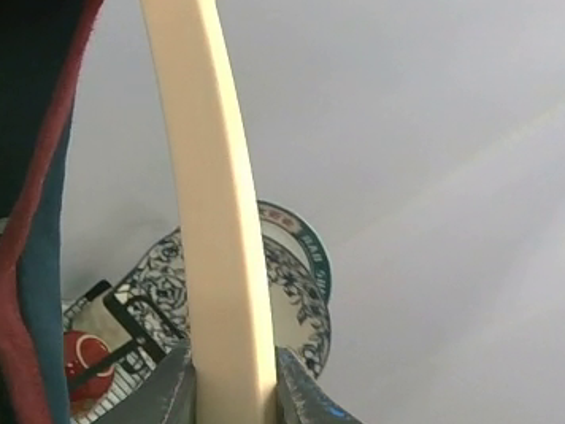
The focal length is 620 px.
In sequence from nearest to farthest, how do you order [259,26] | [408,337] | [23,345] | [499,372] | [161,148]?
[23,345]
[259,26]
[161,148]
[499,372]
[408,337]

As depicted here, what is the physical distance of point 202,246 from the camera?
0.12 meters

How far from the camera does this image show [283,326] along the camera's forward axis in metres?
0.63

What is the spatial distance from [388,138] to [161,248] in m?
0.37

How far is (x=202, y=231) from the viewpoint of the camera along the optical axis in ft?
0.39

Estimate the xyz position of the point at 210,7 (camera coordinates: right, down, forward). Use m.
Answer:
(-0.015, -0.042, 0.132)

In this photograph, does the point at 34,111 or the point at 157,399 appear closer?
the point at 157,399

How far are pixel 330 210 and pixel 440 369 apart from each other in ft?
0.91

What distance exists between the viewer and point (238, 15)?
0.63 meters

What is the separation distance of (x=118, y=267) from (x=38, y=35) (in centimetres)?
77.1

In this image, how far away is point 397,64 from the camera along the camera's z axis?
2.445 feet

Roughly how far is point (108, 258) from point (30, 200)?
2.444 feet

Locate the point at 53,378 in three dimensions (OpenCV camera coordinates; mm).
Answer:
(-61, 44, 157)

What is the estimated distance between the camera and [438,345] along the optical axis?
0.87 meters

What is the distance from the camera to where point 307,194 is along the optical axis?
2.932 feet

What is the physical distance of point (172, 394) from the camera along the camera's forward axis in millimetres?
102

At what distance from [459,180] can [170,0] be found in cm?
84.6

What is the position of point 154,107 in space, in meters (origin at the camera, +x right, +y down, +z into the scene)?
(-0.141, -0.113, 0.690)

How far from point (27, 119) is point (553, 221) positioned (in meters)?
0.79

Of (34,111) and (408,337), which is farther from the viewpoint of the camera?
(408,337)

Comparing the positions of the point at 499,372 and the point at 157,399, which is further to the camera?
the point at 499,372

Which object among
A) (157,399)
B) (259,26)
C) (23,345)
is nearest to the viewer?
(157,399)

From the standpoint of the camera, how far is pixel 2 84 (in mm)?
168
